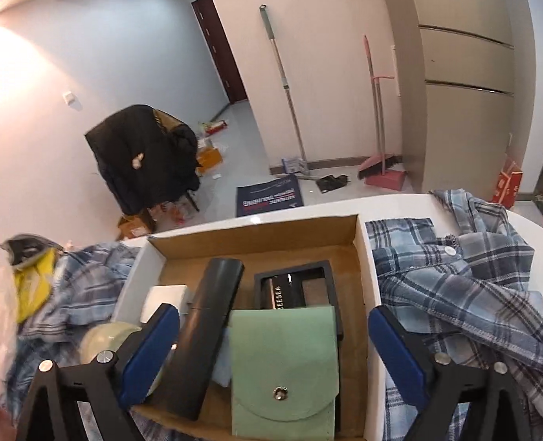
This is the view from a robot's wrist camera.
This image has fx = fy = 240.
What distance is point (348,187) from the camera at in mm? Leave out the unit. 1458
Quick one: point (342,87) or point (271,399), which is farther out from the camera? point (342,87)
For this image, determine the depth of point (119,304). Use mm. Leave out the unit. 205
What's the depth of point (309,273) in this frame in mm? Leave out the unit. 203
Measure point (271,399) to point (309,273), straight line. Use mm. Leave out the unit. 110
Tell me the distance from the viewpoint to point (353,314). Use mm. Leave out the unit. 180
What depth does the camera see point (365,338) at in mm? Leave out the unit. 164
